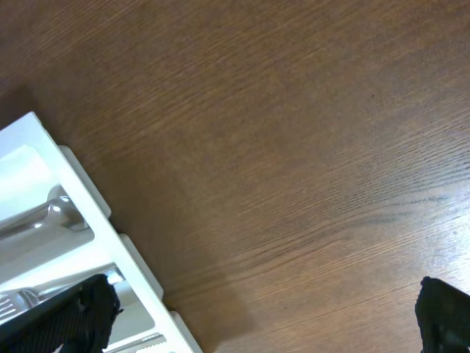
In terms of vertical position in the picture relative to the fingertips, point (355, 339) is further down.
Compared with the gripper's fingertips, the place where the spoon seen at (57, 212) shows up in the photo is higher.
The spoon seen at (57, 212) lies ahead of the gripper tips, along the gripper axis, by 0.224 m.
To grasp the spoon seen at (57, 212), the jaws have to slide left.
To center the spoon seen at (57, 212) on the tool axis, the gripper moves 0.228 m to the left and 0.109 m down.
